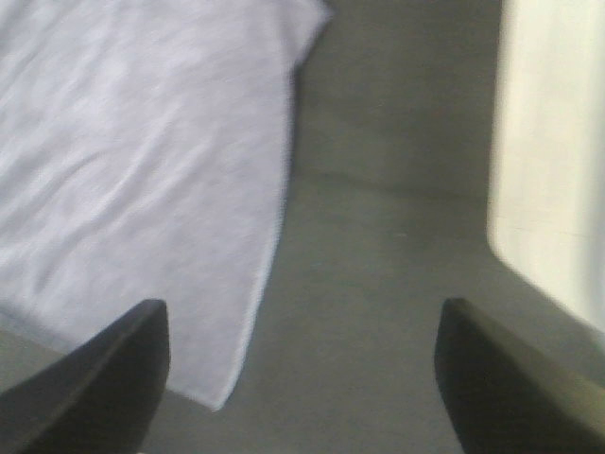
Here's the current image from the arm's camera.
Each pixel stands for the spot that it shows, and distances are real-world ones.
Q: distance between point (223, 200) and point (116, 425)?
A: roughly 313 mm
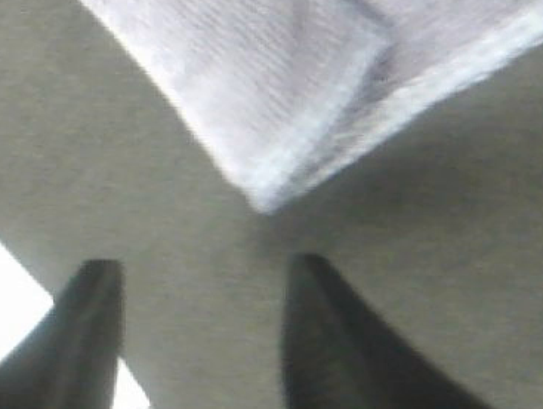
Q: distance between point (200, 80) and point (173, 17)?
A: roughly 14 mm
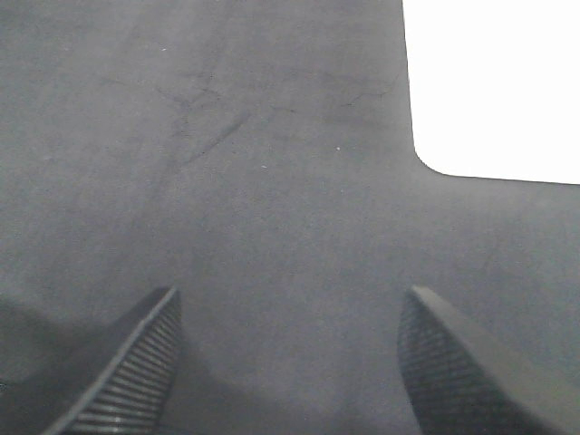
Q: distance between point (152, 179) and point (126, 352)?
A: roughly 327 mm
